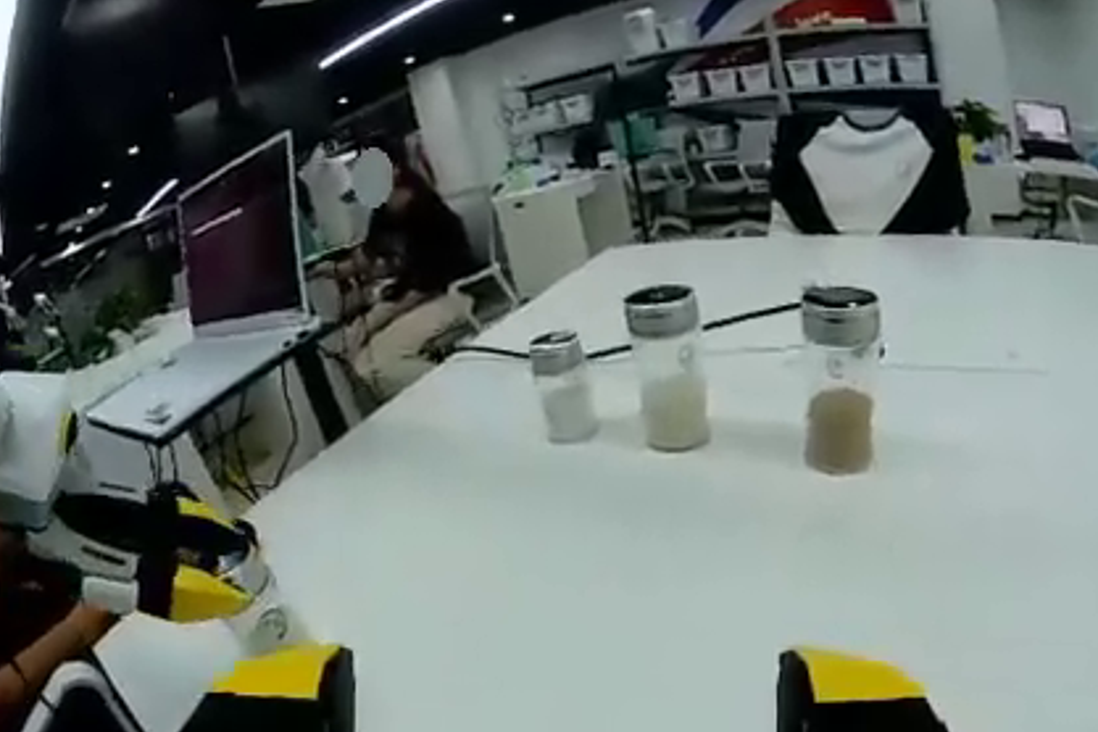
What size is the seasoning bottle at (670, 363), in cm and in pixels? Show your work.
True size ~ 12.8 cm
Endpoints: (658, 288), (684, 449)
Size in the image = sqrt((684 - 658)**2 + (449 - 288)**2) = 163 px
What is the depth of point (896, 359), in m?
0.49
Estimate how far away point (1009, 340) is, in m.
0.46
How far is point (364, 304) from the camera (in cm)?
210.6
